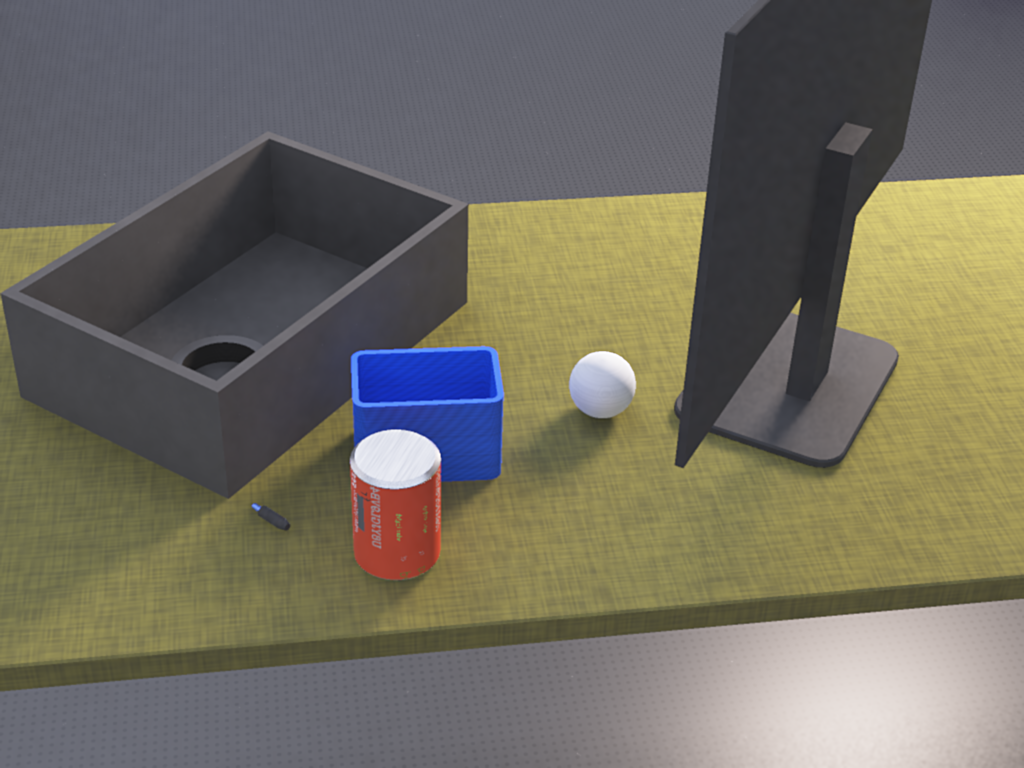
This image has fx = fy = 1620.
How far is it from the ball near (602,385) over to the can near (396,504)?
28 cm.
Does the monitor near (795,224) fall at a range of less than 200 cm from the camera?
Yes.
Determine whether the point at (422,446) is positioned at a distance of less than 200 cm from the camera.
Yes.
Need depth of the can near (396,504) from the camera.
131 cm.
